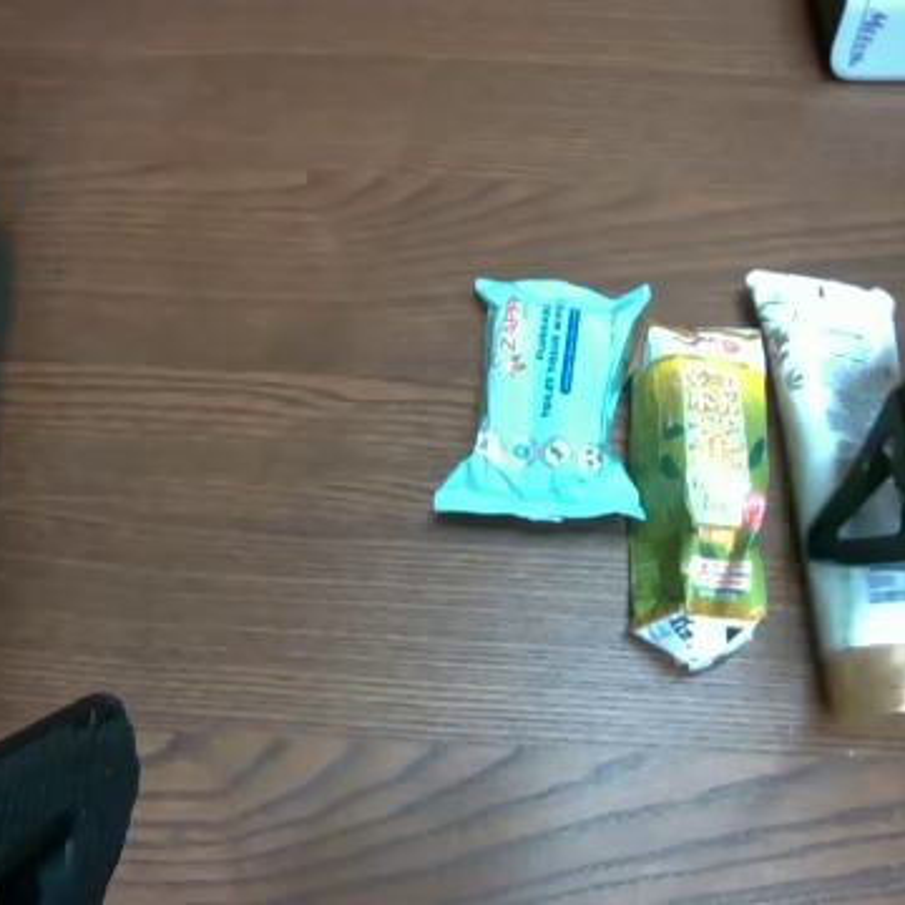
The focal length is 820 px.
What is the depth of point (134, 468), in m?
0.364
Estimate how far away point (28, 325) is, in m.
0.391
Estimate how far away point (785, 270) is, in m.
0.420
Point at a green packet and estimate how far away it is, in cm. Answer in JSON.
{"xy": [695, 451], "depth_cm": 32.3}
